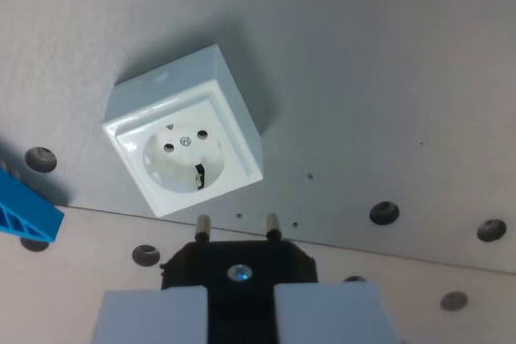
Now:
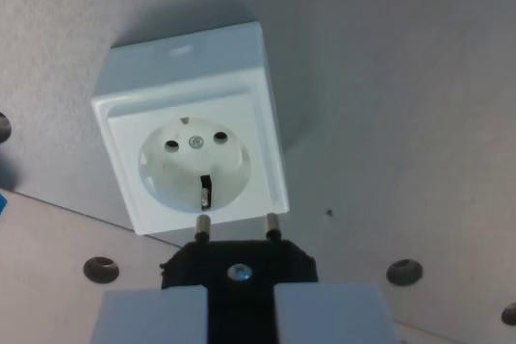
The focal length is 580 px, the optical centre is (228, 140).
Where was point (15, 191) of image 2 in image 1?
[69, 205]
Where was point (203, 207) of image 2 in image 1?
[199, 188]
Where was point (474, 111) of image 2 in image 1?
[399, 76]
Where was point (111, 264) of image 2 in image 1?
[153, 250]
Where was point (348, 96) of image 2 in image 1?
[299, 85]
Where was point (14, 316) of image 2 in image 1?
[89, 304]
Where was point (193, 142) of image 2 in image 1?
[184, 141]
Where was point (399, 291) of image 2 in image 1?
[382, 229]
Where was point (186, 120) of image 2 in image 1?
[171, 127]
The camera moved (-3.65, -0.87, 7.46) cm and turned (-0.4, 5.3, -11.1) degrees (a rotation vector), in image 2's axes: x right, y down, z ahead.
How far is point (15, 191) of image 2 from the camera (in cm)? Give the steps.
Same point in image 1: (69, 205)
Lens distortion: small
With the camera's turn undone = (69, 205) rotated by (0.4, -5.3, 11.1) degrees = (0, 165)
Disparity in y = 165 − 191 = -26 px
Pixels from centre = 165 − 140 = 25 px
Depth = (focal length × move down − pixels from centre × move ahead) / disparity = (580 × (-0.87) − 25 × 7.46) / (-26) = (-504.6 − 186.5) / (-26) = -691.1 / (-26) = 26.6 cm
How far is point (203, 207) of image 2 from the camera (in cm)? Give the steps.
Same point in image 1: (199, 188)
Lens distortion: small
With the camera's turn undone = (199, 188) rotated by (0.4, -5.3, 11.1) degrees = (137, 173)
Disparity in x = 137 − 203 = -66 px
Pixels from centre = 137 − 228 = -91 px
Depth = (focal length × move right − pixels from centre × move ahead) / disparity = (580 × (-3.65) − (-91) × 7.46) / (-66) = (-2117 − (-678.86)) / (-66) = -1438.14 / (-66) = 21.8 cm
